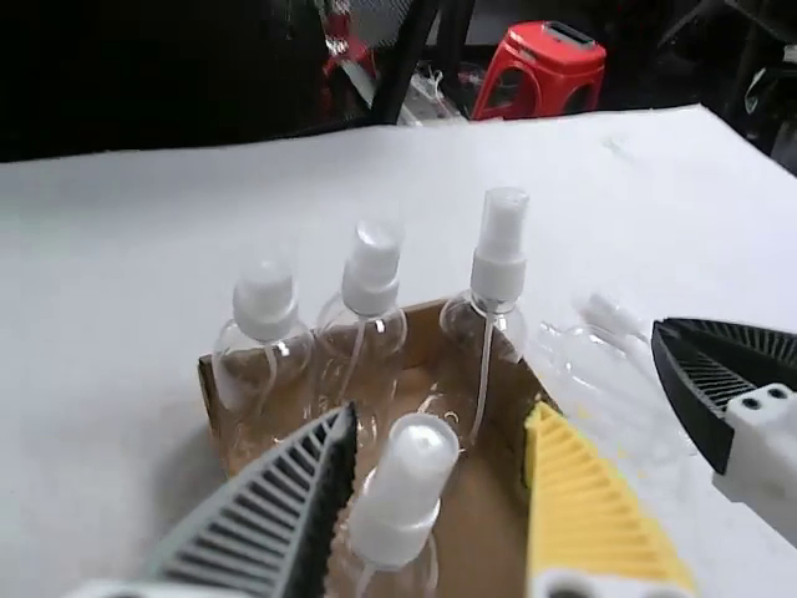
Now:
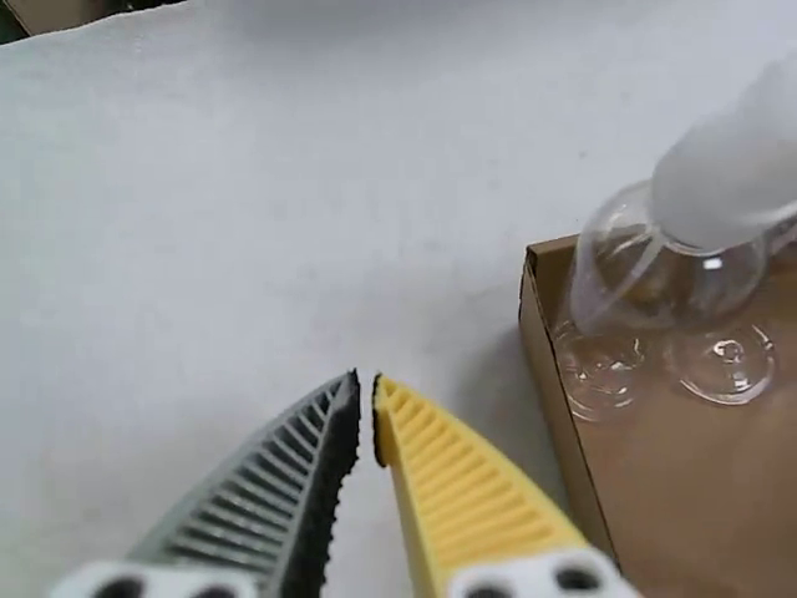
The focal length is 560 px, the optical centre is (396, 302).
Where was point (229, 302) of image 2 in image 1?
out of view
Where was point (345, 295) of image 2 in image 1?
[57, 415]
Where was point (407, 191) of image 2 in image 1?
[120, 325]
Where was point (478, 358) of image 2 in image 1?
[174, 451]
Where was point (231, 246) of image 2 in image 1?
out of view
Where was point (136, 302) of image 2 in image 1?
out of view
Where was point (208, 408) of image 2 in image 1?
out of view
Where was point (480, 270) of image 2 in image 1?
[179, 384]
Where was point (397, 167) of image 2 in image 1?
[112, 306]
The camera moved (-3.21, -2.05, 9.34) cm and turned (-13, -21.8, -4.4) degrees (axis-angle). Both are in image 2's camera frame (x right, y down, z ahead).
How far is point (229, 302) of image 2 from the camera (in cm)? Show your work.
Match in image 1: out of view, so can't triangulate
Depth ≈ 26.4 cm
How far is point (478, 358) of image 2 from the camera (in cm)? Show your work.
Match in image 1: (174, 451)
Lens distortion: small
Corrected for the turn = (174, 451) rotated by (13, 21.8, 4.4) degrees = (396, 306)
Shift in x = 396 - 478 = -82 px
Pixels from centre = 396 - 396 = 0 px
Depth = (focal length * move right - pixels from centre * move ahead) / shift = (560 * (-3.21) - 0 * 9.34) / (-82) = (-1797.6 - 0) / (-82) = -1797.6 / (-82) = 21.9 cm
